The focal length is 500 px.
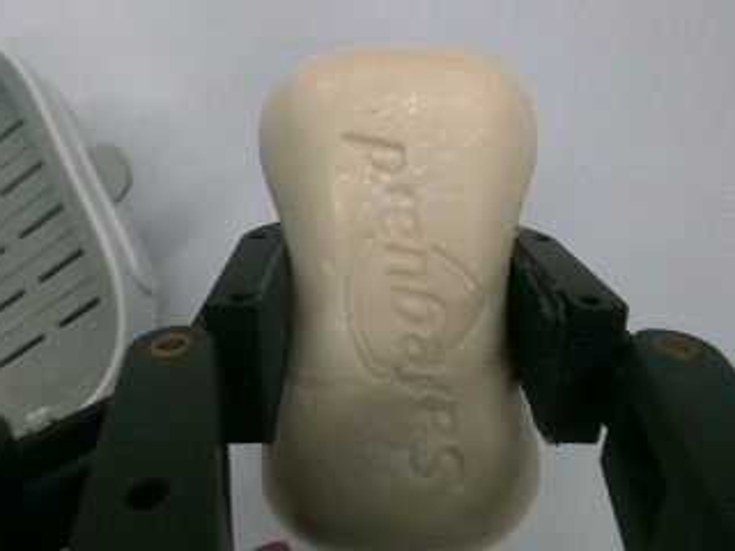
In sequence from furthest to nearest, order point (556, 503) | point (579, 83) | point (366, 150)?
point (579, 83) > point (556, 503) > point (366, 150)

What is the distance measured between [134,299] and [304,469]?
88mm

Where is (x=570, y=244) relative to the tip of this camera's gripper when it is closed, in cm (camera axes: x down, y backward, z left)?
(-0.8, -8.8, -7.6)

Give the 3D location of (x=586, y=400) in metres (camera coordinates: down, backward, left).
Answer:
(0.020, -0.078, -0.034)

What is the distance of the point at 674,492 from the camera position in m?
0.06

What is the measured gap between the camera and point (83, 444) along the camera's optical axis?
0.07 m

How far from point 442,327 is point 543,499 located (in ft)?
0.44

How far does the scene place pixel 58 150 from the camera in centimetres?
14.6

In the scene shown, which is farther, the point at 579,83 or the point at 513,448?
the point at 579,83

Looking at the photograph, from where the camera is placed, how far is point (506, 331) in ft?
0.30

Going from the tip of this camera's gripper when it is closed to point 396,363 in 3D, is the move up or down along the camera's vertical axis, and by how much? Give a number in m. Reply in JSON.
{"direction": "down", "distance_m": 0.019}

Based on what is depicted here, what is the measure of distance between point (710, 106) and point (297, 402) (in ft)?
0.70

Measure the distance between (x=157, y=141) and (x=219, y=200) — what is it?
0.04m

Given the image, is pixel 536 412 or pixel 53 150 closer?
pixel 536 412

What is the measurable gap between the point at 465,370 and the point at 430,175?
0.107 feet

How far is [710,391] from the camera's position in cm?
6.4

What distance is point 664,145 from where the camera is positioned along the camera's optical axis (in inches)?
7.93

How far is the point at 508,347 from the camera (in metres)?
0.09

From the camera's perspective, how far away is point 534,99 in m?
0.20

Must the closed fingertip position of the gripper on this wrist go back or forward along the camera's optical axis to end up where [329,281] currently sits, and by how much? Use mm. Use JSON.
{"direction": "back", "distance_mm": 25}

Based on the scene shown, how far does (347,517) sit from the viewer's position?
8.3 centimetres

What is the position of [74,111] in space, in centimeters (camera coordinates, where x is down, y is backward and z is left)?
(-6.6, -19.8, 11.8)

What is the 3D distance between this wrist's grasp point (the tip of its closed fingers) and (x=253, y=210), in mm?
102

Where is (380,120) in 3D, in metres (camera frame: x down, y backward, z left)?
(-0.025, -0.079, -0.002)

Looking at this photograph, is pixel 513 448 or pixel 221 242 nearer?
pixel 513 448

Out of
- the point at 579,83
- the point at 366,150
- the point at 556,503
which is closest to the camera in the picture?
the point at 366,150

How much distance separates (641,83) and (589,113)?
0.03 meters
